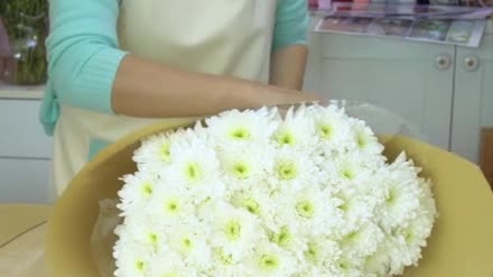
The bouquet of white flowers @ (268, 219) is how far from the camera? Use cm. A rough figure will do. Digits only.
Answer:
192
